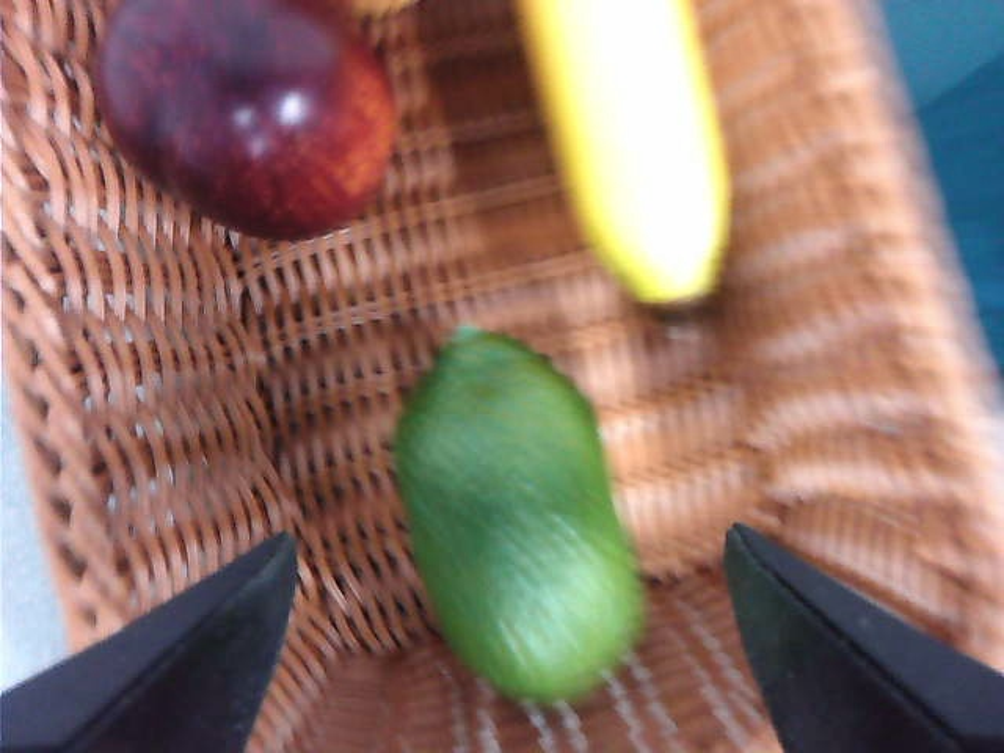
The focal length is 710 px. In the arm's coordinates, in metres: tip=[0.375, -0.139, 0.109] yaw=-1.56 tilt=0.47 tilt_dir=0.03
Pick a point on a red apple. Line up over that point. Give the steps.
Red apple: at (243, 112)
Where the gripper would land: (519, 534)
Offset right in the picture ≈ -0.056 m
Offset up in the picture ≈ 0.087 m
Picture right, in the arm's axes = (cos(yaw), sin(yaw)) = (cos(-1.56), sin(-1.56)) = (0.011, -1.000)
Picture up, in the arm's axes = (-sin(yaw), cos(yaw)) = (1.000, 0.011)
Move = offset right · picture right + offset up · picture up = -0.056 · (0.011, -1.000) + 0.087 · (1.000, 0.011) = (0.086, 0.057) m
Goal = tip + move = (0.375, -0.139) + (0.086, 0.057) = (0.461, -0.082) m
Length of the move = √(0.086² + 0.057²) = 0.103 m
Already lined up (within 0.02 m)? 0.103 ≥ 0.02, so no
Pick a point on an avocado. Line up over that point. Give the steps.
Avocado: at (515, 516)
Where the gripper would land: (519, 534)
Offset right in the picture ≈ -0.001 m
Offset up in the picture ≈ 0.004 m
Picture right, in the arm's axes = (cos(yaw), sin(yaw)) = (cos(-1.56), sin(-1.56)) = (0.011, -1.000)
Picture up, in the arm's axes = (-sin(yaw), cos(yaw)) = (1.000, 0.011)
Move = offset right · picture right + offset up · picture up = -0.001 · (0.011, -1.000) + 0.004 · (1.000, 0.011) = (0.004, 0.001) m
Goal = tip + move = (0.375, -0.139) + (0.004, 0.001) = (0.379, -0.138) m
Length of the move = √(0.004² + 0.001²) = 0.004 m
Already lined up (within 0.02 m)? 0.004 < 0.02, so yes
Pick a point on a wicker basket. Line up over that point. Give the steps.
Wicker basket: at (157, 440)
Where the gripper would land: (519, 534)
Offset right in the picture ≈ -0.083 m
Offset up in the picture ≈ 0.021 m
Picture right, in the arm's axes = (cos(yaw), sin(yaw)) = (cos(-1.56), sin(-1.56)) = (0.011, -1.000)
Picture up, in the arm's axes = (-sin(yaw), cos(yaw)) = (1.000, 0.011)
Move = offset right · picture right + offset up · picture up = -0.083 · (0.011, -1.000) + 0.021 · (1.000, 0.011) = (0.020, 0.083) m
Goal = tip + move = (0.375, -0.139) + (0.020, 0.083) = (0.395, -0.056) m
Length of the move = √(0.020² + 0.083²) = 0.085 m
Already lined up (within 0.02 m)? 0.085 ≥ 0.02, so no
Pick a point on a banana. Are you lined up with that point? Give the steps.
Banana: at (628, 135)
Where the gripper would land: (519, 534)
Offset right in the picture ≈ 0.026 m
Offset up in the picture ≈ 0.091 m
Picture right, in the arm's axes = (cos(yaw), sin(yaw)) = (cos(-1.56), sin(-1.56)) = (0.011, -1.000)
Picture up, in the arm's axes = (-sin(yaw), cos(yaw)) = (1.000, 0.011)
Move = offset right · picture right + offset up · picture up = 0.026 · (0.011, -1.000) + 0.091 · (1.000, 0.011) = (0.091, -0.025) m
Goal = tip + move = (0.375, -0.139) + (0.091, -0.025) = (0.466, -0.164) m
Length of the move = √(0.091² + (-0.025)²) = 0.094 m
Lined up (within 0.02 m)? 0.094 ≥ 0.02, so no
